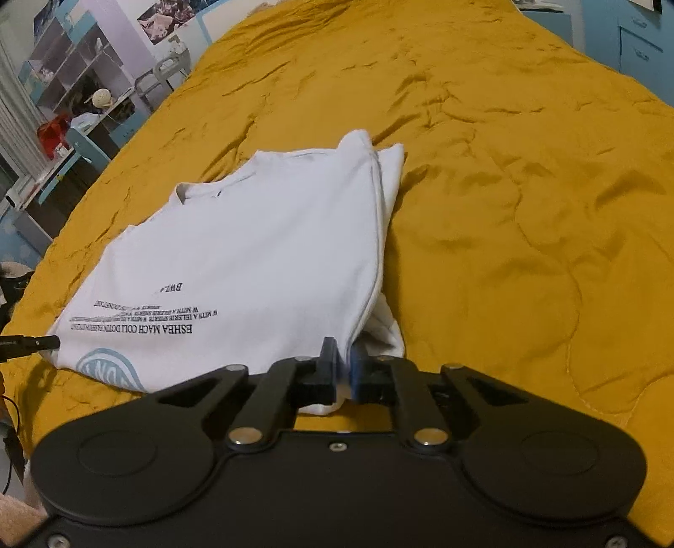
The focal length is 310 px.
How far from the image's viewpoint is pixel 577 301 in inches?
5.47

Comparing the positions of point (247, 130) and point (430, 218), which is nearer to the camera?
point (430, 218)

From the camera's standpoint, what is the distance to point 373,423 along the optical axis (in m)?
0.132

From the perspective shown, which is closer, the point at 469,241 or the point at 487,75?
the point at 469,241

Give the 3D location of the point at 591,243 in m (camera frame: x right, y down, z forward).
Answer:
(0.166, -0.019, 0.155)

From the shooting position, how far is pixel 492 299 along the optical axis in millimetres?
163

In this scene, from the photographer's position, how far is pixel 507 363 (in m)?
0.137

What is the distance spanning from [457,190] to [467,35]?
0.618m

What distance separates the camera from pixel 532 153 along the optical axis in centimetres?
22.9

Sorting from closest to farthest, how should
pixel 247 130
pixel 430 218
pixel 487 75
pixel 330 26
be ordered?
pixel 430 218, pixel 487 75, pixel 247 130, pixel 330 26

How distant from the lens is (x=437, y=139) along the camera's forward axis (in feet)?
0.968

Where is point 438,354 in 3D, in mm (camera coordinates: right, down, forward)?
(54, 44, 157)

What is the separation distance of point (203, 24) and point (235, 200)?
6.213ft

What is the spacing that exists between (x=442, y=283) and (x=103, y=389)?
31.5 centimetres

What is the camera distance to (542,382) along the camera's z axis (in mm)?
123

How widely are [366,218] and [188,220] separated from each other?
0.957 ft

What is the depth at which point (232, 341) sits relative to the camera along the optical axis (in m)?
0.177

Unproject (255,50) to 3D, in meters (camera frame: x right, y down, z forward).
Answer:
(-0.377, -1.005, 1.130)

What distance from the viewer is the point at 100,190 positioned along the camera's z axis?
754mm

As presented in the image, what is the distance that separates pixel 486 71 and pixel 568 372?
1.516 ft

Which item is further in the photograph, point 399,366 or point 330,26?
point 330,26

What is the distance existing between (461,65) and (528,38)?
32.2 centimetres

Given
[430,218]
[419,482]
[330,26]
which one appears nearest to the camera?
[419,482]
